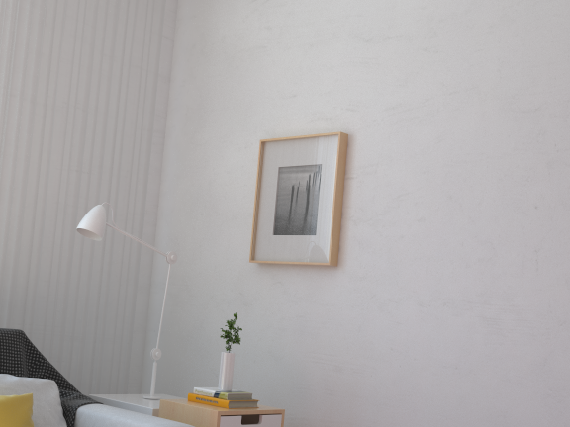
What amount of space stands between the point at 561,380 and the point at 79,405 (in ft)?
5.34

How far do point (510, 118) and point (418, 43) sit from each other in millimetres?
504

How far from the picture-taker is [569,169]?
2.88 m

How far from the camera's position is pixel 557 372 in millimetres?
2804

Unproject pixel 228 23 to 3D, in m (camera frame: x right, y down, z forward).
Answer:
(-0.26, -0.87, 4.06)

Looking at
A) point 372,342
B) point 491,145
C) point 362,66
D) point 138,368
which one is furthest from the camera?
point 138,368

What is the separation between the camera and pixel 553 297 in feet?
9.35

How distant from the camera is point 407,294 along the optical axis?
321cm

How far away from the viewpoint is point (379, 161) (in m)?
3.38

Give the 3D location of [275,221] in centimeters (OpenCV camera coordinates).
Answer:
(-4, 4, 363)

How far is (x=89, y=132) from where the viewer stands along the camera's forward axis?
3816mm

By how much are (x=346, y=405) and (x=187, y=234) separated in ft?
3.87

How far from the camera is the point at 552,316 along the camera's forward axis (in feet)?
9.33

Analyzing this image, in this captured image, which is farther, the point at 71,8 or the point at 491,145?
the point at 71,8

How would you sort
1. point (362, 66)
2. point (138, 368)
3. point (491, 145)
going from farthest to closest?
point (138, 368)
point (362, 66)
point (491, 145)

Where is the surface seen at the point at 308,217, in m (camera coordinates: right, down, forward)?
(0.09, 0.02, 3.51)

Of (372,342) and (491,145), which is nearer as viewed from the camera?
(491,145)

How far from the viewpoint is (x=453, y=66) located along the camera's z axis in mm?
3226

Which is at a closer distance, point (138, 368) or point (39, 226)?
point (39, 226)

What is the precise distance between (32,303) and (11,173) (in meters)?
0.54

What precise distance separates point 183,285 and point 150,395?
641 mm

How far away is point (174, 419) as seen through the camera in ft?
10.1

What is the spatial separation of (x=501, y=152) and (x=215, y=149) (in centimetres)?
142
